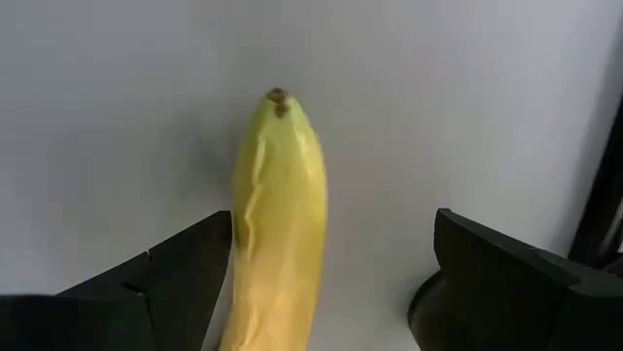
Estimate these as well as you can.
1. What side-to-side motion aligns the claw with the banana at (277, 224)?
Estimate: 20 millimeters to the left.
